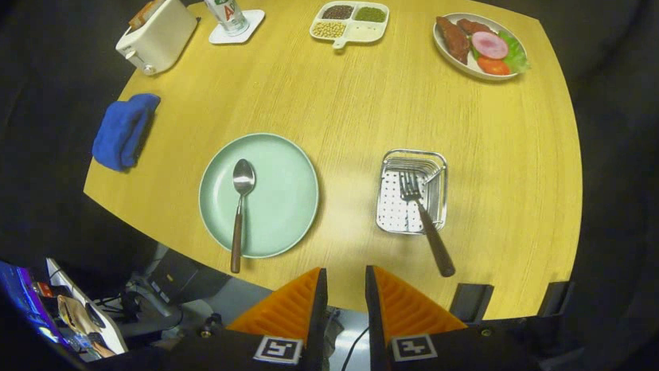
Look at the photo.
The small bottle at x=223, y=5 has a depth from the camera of 417 millimetres.
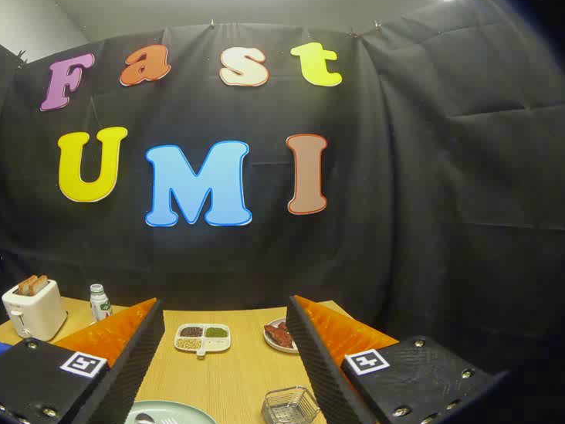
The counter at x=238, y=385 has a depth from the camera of 445 millimetres.
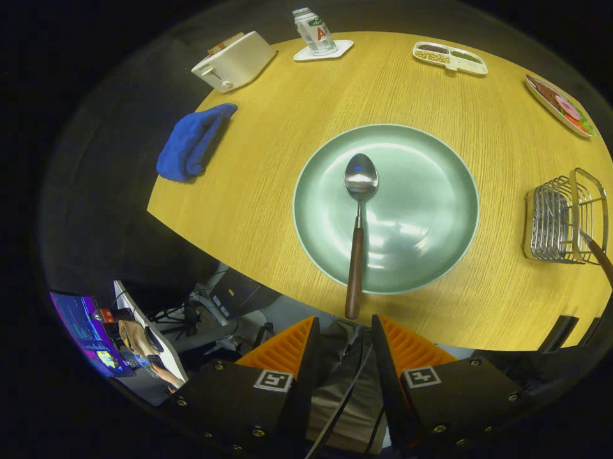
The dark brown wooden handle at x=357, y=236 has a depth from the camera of 217 millimetres.
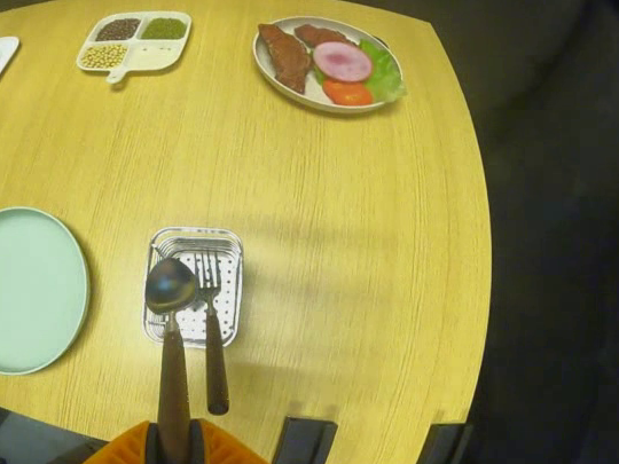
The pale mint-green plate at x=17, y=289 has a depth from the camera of 330 millimetres.
